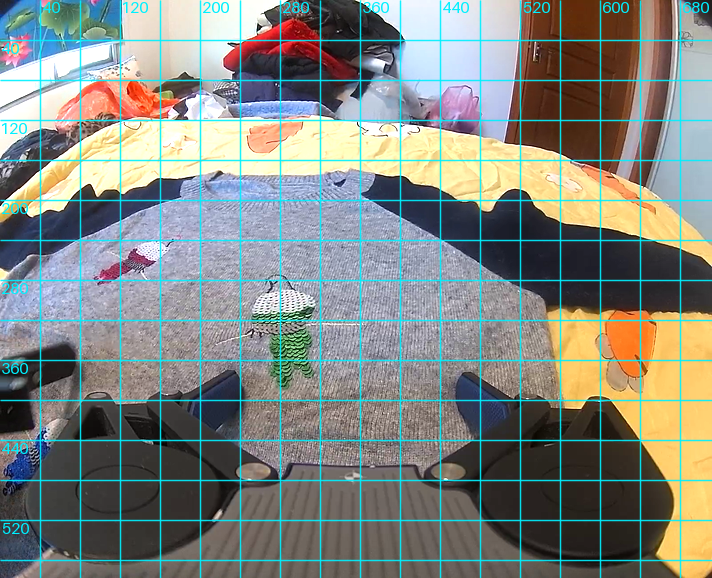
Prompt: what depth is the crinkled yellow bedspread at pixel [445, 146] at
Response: The distance from the camera to the crinkled yellow bedspread at pixel [445, 146] is 17.1 inches.

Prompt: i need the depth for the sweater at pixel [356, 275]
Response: Looking through the camera, the sweater at pixel [356, 275] is about 8.0 inches away.

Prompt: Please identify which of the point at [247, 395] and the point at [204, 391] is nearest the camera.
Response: Between the point at [247, 395] and the point at [204, 391], the one closer to the camera is the point at [204, 391].

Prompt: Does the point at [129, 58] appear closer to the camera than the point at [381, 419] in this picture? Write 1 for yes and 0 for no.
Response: 0

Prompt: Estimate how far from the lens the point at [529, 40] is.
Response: The estimated depth of the point at [529, 40] from the camera is 53.3 inches.

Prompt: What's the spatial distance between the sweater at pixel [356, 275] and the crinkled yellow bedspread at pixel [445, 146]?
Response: Going straight from the sweater at pixel [356, 275] to the crinkled yellow bedspread at pixel [445, 146] covers 13.2 inches.

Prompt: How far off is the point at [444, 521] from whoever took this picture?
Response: The camera is separated from the point at [444, 521] by 1.7 inches.

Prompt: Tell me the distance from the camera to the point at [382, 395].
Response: The scene depth at the point at [382, 395] is 5.5 inches.

